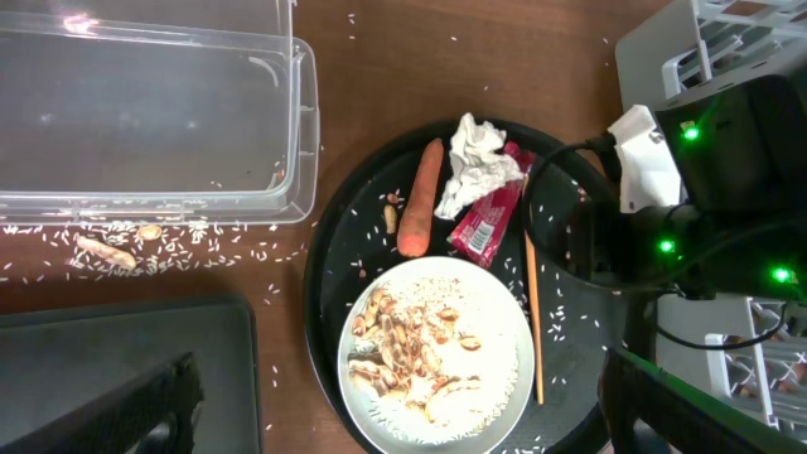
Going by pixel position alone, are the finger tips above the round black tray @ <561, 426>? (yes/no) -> Yes.
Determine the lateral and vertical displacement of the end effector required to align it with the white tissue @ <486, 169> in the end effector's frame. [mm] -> The alignment correction needed for the white tissue @ <486, 169> in the end effector's frame is 81 millimetres to the right and 55 millimetres down.
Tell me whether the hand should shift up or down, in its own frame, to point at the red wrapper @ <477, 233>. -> In the gripper's own frame, pointing straight at the red wrapper @ <477, 233> requires the gripper to move down.
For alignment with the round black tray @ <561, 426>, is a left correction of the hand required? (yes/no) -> no
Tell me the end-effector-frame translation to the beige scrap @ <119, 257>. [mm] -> The hand-frame displacement from the fingertips to the beige scrap @ <119, 257> is 248 millimetres to the left, 107 millimetres down and 234 millimetres forward.
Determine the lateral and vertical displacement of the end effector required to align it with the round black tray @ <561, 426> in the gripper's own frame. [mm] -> It's 159 millimetres to the right and 287 millimetres down in the gripper's frame.
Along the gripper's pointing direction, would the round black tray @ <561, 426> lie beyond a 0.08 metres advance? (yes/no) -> yes
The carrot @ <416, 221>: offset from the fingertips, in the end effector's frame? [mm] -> The hand-frame displacement from the fingertips to the carrot @ <416, 221> is 12 millimetres to the right, 92 millimetres down and 277 millimetres forward.
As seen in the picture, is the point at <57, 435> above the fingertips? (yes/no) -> No.
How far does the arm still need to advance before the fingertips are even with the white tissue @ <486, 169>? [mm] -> Close to 320 millimetres.
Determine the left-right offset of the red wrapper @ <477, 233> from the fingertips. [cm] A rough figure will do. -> Looks like 7 centimetres to the right.
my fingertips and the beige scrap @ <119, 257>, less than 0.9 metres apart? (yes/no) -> yes
